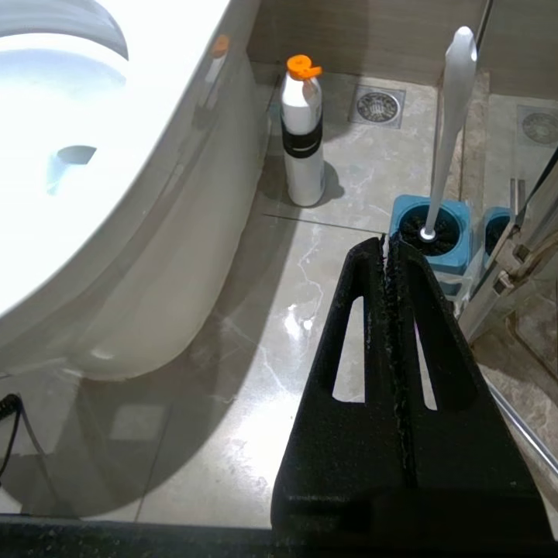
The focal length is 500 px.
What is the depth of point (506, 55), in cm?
81.0
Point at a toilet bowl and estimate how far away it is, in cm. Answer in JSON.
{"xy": [50, 121], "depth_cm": 60.1}
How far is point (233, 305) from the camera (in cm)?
77.9
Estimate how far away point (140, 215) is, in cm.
41.6
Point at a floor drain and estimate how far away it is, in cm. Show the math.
Position in the image: (378, 103)
Edge pixels: (352, 103), (401, 110)
Size in pixels = √((401 − 352)² + (110 − 103)²) = 49 px
Actual size ≈ 9.5 cm
Depth = focal length × actual size / size in pixels = 500 × 9.5 / 49 = 96.9 cm
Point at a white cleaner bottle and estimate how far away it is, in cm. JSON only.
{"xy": [302, 90], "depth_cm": 62.2}
